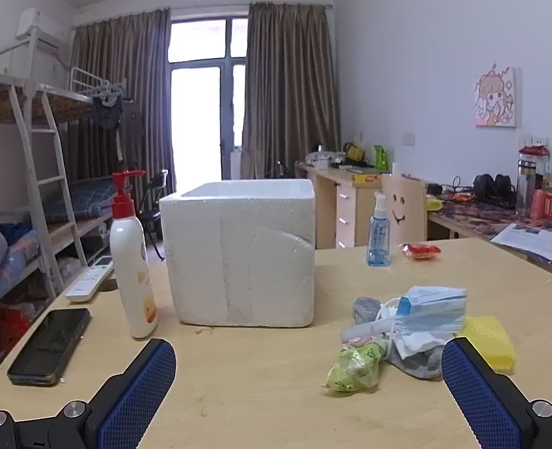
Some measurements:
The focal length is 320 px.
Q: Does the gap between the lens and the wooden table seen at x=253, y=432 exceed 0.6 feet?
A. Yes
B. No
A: A
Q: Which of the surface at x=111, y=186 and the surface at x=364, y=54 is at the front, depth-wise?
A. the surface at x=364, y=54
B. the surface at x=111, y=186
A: A
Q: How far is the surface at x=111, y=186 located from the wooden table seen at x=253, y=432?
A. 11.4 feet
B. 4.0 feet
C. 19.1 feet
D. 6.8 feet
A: A
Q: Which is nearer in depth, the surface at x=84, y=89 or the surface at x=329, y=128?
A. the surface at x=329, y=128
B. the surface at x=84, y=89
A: B
